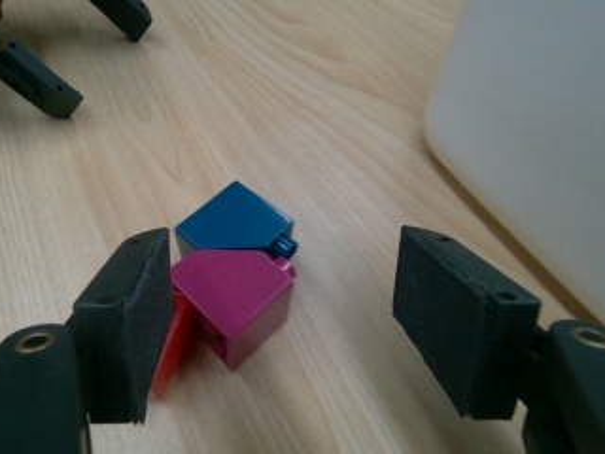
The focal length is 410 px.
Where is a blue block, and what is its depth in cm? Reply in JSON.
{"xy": [235, 222], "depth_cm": 14.4}
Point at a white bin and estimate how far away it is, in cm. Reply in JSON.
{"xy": [551, 142], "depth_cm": 13.7}
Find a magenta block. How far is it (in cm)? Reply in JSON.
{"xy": [233, 305], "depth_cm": 12.5}
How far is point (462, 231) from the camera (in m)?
0.180
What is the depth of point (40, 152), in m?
0.209
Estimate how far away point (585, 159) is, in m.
0.128
